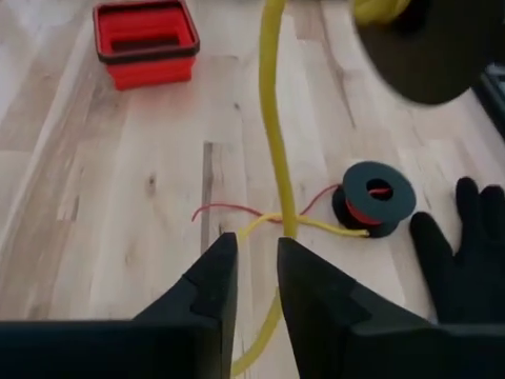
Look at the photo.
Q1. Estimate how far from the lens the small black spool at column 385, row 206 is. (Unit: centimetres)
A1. roughly 30.3 cm

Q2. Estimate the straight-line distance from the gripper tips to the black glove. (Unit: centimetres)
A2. roughly 28.2 cm

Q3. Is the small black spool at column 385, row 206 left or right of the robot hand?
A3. right

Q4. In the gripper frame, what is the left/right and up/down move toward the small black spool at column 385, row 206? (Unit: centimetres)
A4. right by 13.0 cm; down by 6.3 cm

